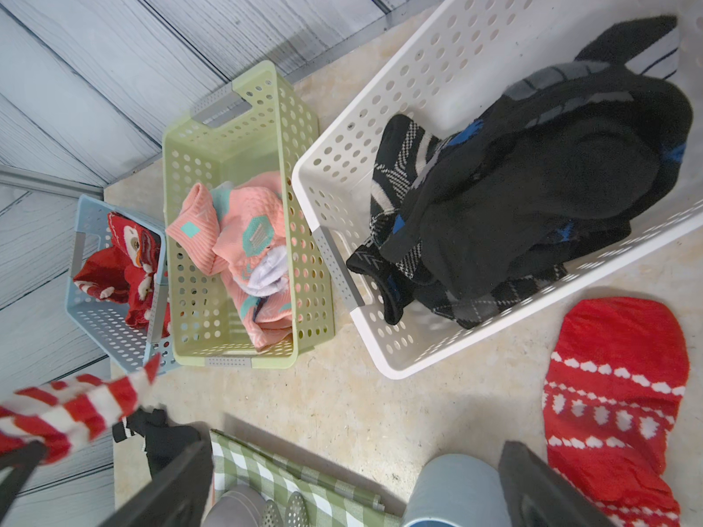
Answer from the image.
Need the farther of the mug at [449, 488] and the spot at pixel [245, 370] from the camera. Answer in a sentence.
Between the mug at [449, 488] and the spot at pixel [245, 370], the more distant from the lens is the spot at pixel [245, 370].

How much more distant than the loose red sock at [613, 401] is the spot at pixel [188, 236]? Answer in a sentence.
Along the optical axis, the spot at pixel [188, 236] is offset behind the loose red sock at [613, 401] by 0.121 meters.

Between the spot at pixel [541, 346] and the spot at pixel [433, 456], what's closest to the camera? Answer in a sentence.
From the camera's viewpoint, the closer of the spot at pixel [541, 346] and the spot at pixel [433, 456] is the spot at pixel [541, 346].

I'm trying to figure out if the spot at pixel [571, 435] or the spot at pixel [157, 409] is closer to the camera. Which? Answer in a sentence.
For the spot at pixel [571, 435] versus the spot at pixel [157, 409], closer to the camera is the spot at pixel [571, 435].

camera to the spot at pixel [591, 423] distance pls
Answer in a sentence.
The distance from the camera to the spot at pixel [591, 423] comes out to 0.220 meters.

